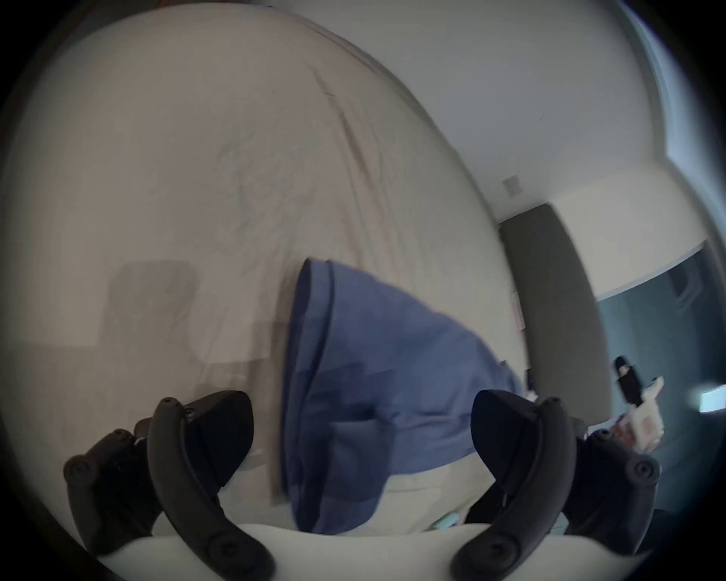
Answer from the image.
> What is the distance between the camera and the surface at (x=465, y=151), in cm?
105.2
> Who is nearer to the camera, the surface at (x=520, y=358) or the surface at (x=513, y=280)?
surface at (x=520, y=358)
> does the surface at (x=459, y=121) exceed 200 centimeters in distance from the camera
nope
> Estimate the distance from the camera to the surface at (x=538, y=240). Answer in cm.
112.5
> Work out how far the surface at (x=529, y=233) is from the camera's viewpoint. Answer in cm.
119.5
> Estimate the distance from the camera to the surface at (x=535, y=261). Answer in cm.
110.3
